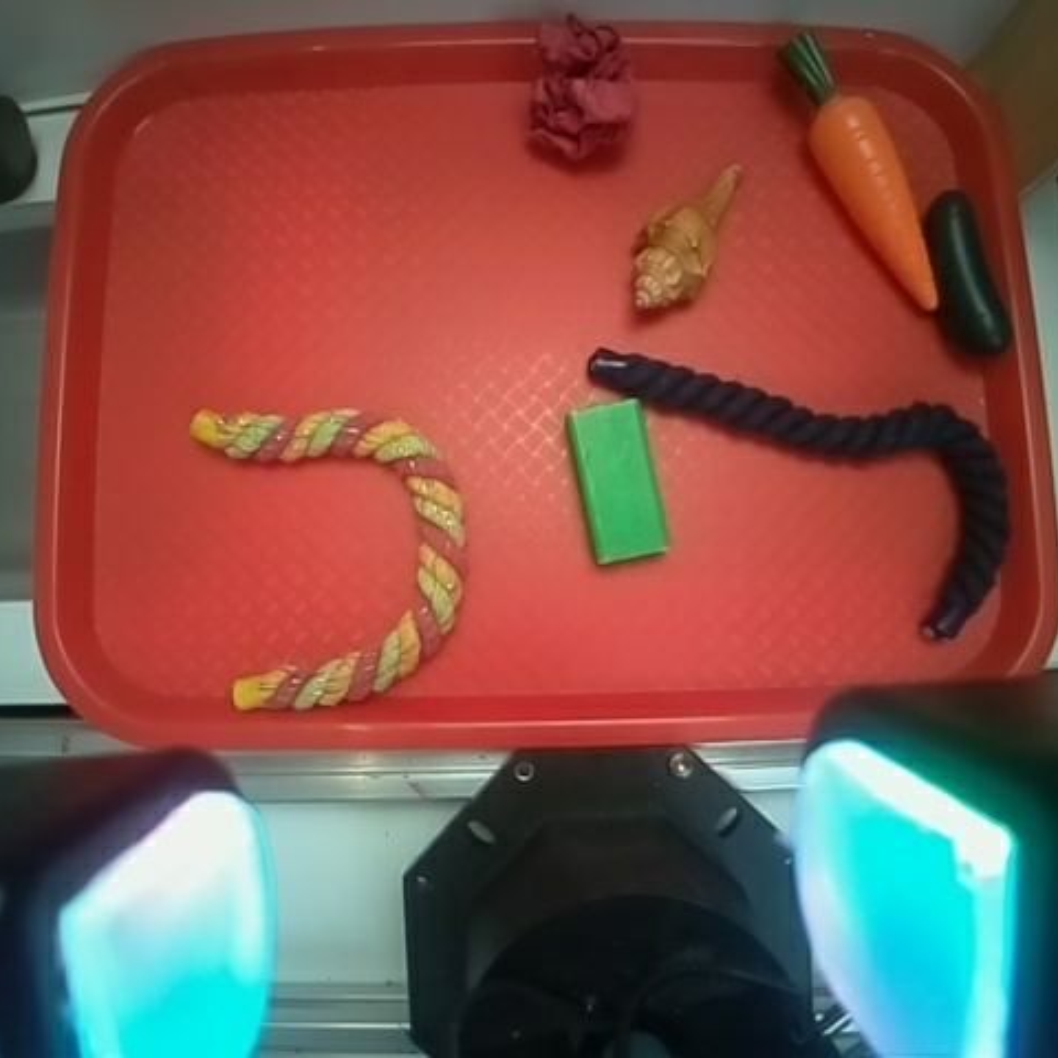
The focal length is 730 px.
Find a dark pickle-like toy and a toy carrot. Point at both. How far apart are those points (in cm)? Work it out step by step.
Dark pickle-like toy: at (968, 270), depth ≈ 28.2 cm
Toy carrot: at (865, 179), depth ≈ 28.7 cm
Gap across the image ≈ 5.5 cm
Depth gap = 28.7 - 28.2 = 0.5 cm
Straight-line distance = sqrt(gap across the image^2 + depth gap^2) = sqrt(5.5^2 + 0.5^2) = 5.5 cm
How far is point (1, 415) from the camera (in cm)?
30.5
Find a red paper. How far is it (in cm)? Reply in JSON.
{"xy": [583, 91], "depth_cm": 28.8}
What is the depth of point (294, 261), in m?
0.302
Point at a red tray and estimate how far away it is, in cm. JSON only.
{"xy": [294, 265], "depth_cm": 30.2}
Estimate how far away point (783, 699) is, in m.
0.281
